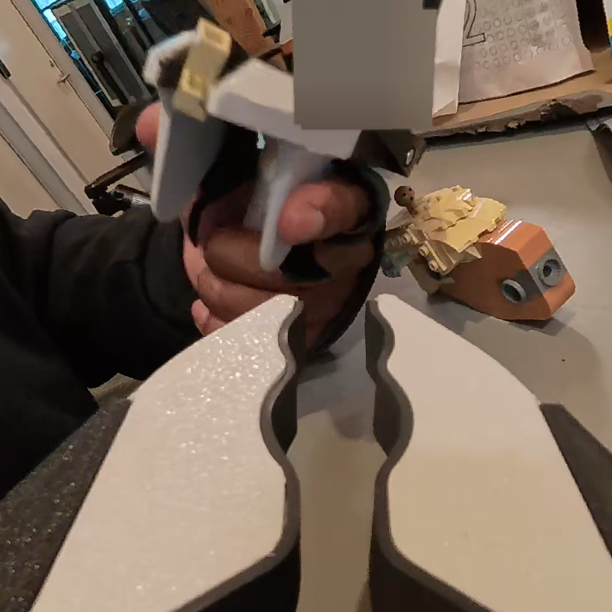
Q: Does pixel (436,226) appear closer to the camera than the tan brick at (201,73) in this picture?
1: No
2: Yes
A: 1
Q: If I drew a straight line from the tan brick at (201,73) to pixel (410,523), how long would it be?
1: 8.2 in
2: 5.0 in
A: 2
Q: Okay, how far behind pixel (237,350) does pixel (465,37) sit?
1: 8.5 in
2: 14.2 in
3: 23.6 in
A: 2
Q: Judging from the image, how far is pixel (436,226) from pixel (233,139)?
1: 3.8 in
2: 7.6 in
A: 1
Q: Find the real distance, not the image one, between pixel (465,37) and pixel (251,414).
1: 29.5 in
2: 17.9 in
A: 2
